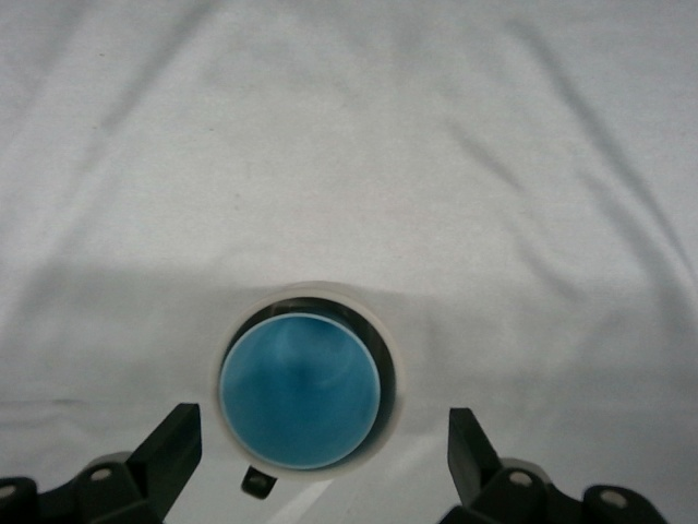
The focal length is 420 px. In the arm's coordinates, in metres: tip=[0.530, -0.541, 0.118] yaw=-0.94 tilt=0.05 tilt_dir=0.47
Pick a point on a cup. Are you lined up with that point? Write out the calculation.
Cup: at (301, 430)
Spot straight below the gripper: (334, 362)
Offset right in the picture ≈ -0.014 m
Offset up in the picture ≈ -0.019 m
Picture right, in the arm's axes = (cos(yaw), sin(yaw)) = (cos(-0.94), sin(-0.94)) = (0.590, -0.808)
Picture up, in the arm's axes = (-sin(yaw), cos(yaw)) = (0.808, 0.590)
Move = offset right · picture right + offset up · picture up = -0.014 · (0.590, -0.808) + (-0.019) · (0.808, 0.590) = (-0.024, 0.000) m
Target = tip + move = (0.530, -0.541) + (-0.024, 0.000) = (0.506, -0.541) m
Distance to move = √((-0.024)² + 0.000²) = 0.024 m
Lined up (within 0.02 m)? 0.024 ≥ 0.02, so no
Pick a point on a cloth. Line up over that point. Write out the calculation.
Cloth: at (478, 163)
Spot straight below the gripper: (334, 362)
Offset right in the picture ≈ 0.097 m
Offset up in the picture ≈ 0.125 m
Picture right, in the arm's axes = (cos(yaw), sin(yaw)) = (cos(-0.94), sin(-0.94)) = (0.590, -0.808)
Picture up, in the arm's axes = (-sin(yaw), cos(yaw)) = (0.808, 0.590)
Move = offset right · picture right + offset up · picture up = 0.097 · (0.590, -0.808) + 0.125 · (0.808, 0.590) = (0.158, -0.005) m
Target = tip + move = (0.530, -0.541) + (0.158, -0.005) = (0.688, -0.546) m
Distance to move = √(0.158² + (-0.005)²) = 0.158 m
Lined up already (within 0.02 m)? 0.158 ≥ 0.02, so no
